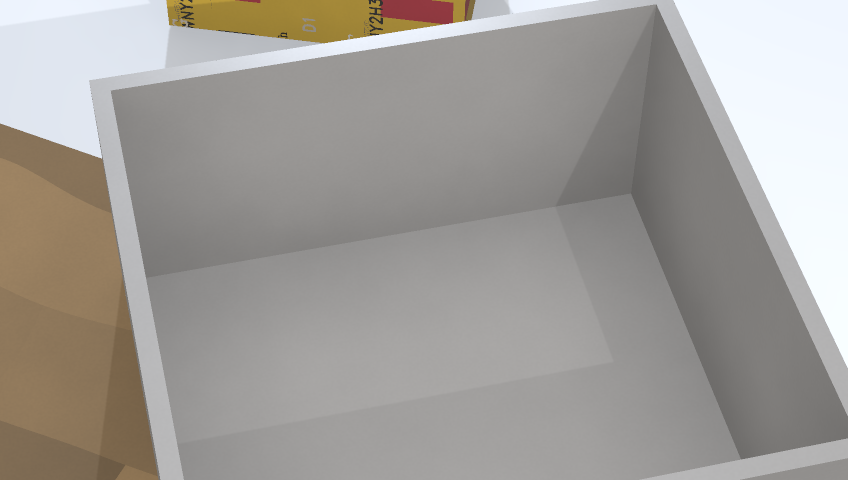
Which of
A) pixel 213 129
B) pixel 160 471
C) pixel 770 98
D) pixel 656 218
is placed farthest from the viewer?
pixel 770 98

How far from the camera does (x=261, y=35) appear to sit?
57.6 cm

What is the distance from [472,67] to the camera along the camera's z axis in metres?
0.48

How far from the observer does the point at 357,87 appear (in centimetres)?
47.8

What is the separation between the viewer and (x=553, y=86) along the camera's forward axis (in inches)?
19.44

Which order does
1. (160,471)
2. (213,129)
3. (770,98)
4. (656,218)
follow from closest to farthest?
(160,471), (213,129), (656,218), (770,98)

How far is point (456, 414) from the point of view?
484 mm

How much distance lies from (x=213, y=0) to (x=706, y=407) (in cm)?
19.2

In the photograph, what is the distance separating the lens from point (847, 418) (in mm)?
400

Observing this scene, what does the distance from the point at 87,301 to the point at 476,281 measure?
10.2 cm

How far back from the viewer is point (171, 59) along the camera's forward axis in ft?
1.87

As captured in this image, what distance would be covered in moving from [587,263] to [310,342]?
7.7 centimetres

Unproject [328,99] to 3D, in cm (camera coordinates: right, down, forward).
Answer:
(-2.3, -3.5, 47.8)

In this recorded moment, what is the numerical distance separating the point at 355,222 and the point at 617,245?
7.0 cm

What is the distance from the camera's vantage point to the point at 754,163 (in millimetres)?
545

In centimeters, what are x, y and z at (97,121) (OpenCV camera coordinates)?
(-7.6, -2.8, 45.2)

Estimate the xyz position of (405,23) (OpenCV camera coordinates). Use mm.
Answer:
(-5, -63, 563)

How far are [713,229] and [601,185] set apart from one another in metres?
0.07

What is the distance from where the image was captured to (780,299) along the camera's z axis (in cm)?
42.8

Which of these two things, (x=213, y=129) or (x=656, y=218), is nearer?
(x=213, y=129)

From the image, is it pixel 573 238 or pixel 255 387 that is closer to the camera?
pixel 255 387

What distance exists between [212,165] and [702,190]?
0.399 feet
